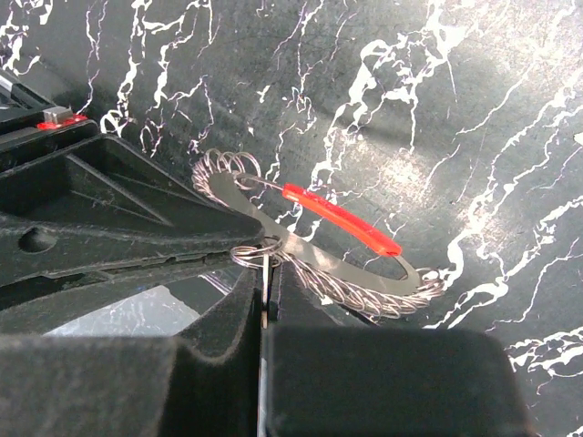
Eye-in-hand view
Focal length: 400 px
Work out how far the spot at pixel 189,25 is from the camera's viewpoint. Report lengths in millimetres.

Approx. 339 mm.

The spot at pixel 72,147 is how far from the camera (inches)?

Approx. 5.9 in.

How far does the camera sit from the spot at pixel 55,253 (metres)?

Approx. 0.122 m.

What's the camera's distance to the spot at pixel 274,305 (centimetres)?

Approx. 9.6 cm.

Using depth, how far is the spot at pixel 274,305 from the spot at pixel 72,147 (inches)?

Approx. 4.2 in.

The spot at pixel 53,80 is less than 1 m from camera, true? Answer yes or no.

Yes.

